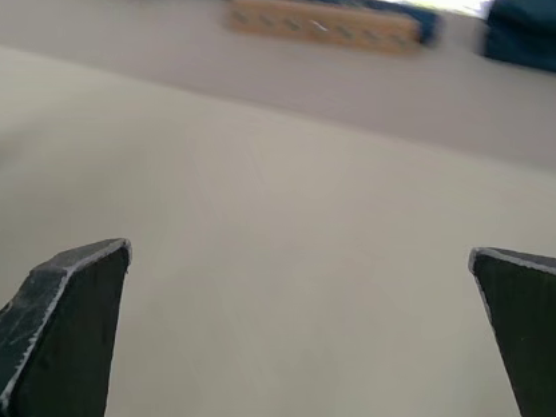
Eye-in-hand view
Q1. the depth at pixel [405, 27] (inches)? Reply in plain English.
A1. Around 19.7 inches.

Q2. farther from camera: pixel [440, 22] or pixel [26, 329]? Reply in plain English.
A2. Pixel [440, 22] is farther.

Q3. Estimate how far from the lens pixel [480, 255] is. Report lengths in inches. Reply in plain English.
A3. Pixel [480, 255] sits about 3.9 inches away.

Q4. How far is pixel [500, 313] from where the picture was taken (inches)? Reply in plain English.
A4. About 3.7 inches.

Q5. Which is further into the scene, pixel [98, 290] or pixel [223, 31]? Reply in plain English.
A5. Pixel [223, 31] is the more distant one.

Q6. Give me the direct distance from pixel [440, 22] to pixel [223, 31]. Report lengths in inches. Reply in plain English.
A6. Looks like 10.5 inches.

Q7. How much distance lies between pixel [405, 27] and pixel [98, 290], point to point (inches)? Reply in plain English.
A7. About 19.0 inches.

